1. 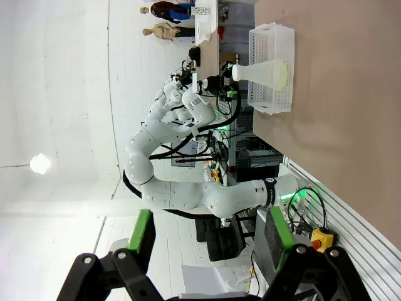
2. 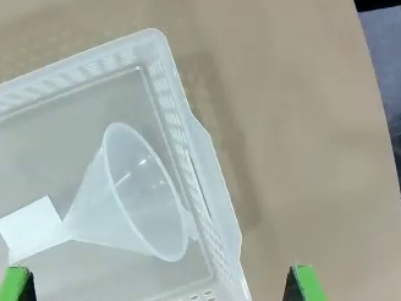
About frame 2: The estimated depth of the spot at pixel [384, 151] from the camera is 38 centimeters.
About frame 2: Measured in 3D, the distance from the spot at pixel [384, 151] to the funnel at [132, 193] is 22 centimeters.
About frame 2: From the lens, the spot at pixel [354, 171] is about 37 centimeters away.
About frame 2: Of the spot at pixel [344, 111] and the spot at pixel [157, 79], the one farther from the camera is the spot at pixel [344, 111].
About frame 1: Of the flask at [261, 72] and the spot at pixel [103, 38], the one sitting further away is the spot at pixel [103, 38].
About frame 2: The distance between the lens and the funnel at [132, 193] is 34 centimeters.
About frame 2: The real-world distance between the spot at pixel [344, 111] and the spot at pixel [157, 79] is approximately 16 centimeters.
